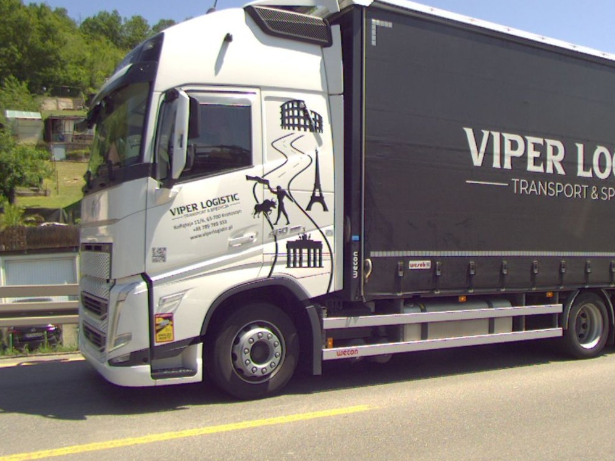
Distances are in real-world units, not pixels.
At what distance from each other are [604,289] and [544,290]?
0.81m

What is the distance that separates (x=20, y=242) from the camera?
25213mm

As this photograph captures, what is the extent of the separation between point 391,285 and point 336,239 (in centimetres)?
88

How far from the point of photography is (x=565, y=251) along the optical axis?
8.00 meters

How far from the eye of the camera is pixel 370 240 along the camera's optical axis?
6.51m

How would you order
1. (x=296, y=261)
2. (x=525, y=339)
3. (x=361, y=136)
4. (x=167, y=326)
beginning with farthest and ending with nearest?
(x=525, y=339) > (x=167, y=326) > (x=361, y=136) > (x=296, y=261)

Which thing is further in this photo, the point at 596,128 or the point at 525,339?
the point at 525,339

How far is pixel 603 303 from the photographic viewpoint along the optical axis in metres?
8.40

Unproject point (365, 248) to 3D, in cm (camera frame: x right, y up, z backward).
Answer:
(63, -19, -648)

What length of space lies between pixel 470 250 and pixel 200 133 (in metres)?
3.70

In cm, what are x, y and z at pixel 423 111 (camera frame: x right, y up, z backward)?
(132, 130, -692)

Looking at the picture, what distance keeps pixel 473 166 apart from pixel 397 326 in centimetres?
205

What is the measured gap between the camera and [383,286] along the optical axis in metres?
6.56

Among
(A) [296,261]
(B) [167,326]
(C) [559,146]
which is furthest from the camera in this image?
(C) [559,146]

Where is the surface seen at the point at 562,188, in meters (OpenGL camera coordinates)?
(3.34, 0.53, -7.93)

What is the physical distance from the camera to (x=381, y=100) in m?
6.67

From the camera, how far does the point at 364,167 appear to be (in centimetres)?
647

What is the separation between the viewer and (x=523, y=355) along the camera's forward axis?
8120 mm

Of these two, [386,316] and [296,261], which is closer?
[296,261]

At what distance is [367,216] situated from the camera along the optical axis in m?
6.49

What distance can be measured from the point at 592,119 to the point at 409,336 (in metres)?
4.00

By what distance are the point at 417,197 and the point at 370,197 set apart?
0.54m
